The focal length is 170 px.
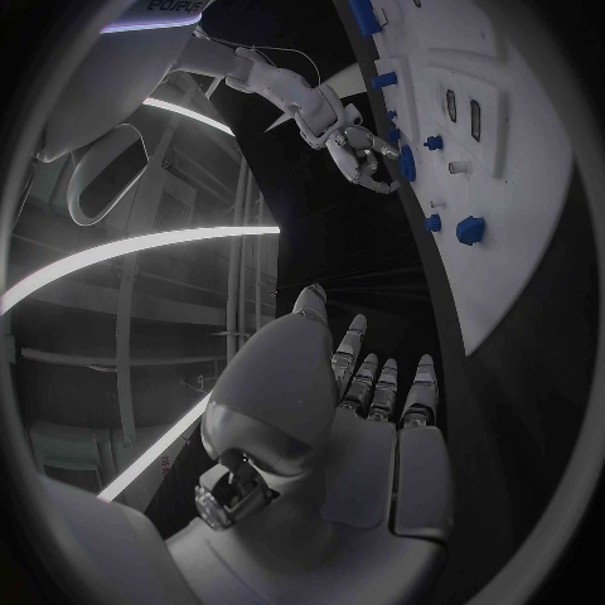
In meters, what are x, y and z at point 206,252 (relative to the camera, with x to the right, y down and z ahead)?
(-1.519, -0.631, 2.277)

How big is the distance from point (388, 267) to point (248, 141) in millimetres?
1491

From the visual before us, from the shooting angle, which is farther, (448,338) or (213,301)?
(213,301)

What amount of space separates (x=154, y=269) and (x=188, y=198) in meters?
1.043

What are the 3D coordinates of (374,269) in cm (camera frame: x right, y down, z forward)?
(46.8, -19.4, 108.9)

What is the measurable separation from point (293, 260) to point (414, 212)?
4.111 feet

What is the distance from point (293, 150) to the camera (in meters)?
1.243

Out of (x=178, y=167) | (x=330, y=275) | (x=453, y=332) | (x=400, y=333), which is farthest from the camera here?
(x=178, y=167)

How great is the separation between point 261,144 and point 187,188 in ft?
5.539

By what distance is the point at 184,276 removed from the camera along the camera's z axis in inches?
79.34

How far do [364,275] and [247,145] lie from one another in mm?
1404

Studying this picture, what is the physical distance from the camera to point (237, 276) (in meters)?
2.252

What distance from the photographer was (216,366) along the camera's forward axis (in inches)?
85.90

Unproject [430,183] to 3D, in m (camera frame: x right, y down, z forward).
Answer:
(0.180, -0.141, 0.183)

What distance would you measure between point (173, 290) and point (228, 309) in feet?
2.715

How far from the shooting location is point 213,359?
2141 millimetres

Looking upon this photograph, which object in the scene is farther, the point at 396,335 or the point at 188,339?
the point at 188,339

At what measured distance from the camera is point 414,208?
32.6 centimetres

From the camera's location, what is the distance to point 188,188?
2.063 m

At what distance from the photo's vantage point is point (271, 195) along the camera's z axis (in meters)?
1.538

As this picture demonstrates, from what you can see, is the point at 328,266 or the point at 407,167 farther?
the point at 328,266

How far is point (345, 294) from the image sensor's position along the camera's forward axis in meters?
1.081

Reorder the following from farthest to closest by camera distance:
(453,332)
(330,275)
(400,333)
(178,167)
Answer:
(178,167) → (330,275) → (400,333) → (453,332)
